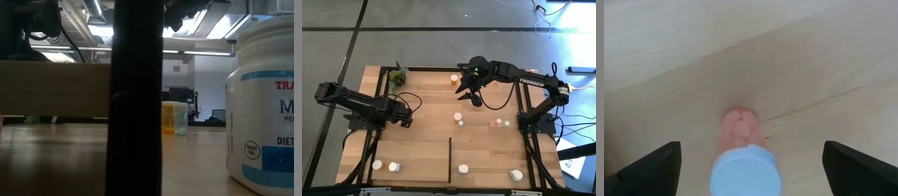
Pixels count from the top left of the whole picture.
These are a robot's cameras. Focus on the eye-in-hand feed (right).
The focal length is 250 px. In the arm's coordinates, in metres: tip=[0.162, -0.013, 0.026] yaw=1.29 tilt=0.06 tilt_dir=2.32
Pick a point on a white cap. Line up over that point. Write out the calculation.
White cap: pixel (743, 179)
Where the gripper would land: (750, 153)
Gap right in the picture ≈ -0.004 m
Gap up in the picture ≈ 0.000 m
Picture right, in the arm's axes = (cos(yaw), sin(yaw)) = (cos(1.29), sin(1.29)) = (0.277, 0.961)
Picture up, in the arm's axes = (-sin(yaw), cos(yaw)) = (-0.961, 0.277)
Move = gap right · picture right + gap up · picture up = -0.004 · (0.277, 0.961) + 0.000 · (-0.961, 0.277) = (-0.001, -0.004) m
New position = tip + move = (0.162, -0.013) + (-0.001, -0.004) = (0.161, -0.017) m
Distance to move = √((-0.001)² + (-0.004)²) = 0.004 m
Lined up before moving (within 0.02 m)? 0.004 < 0.02, so yes
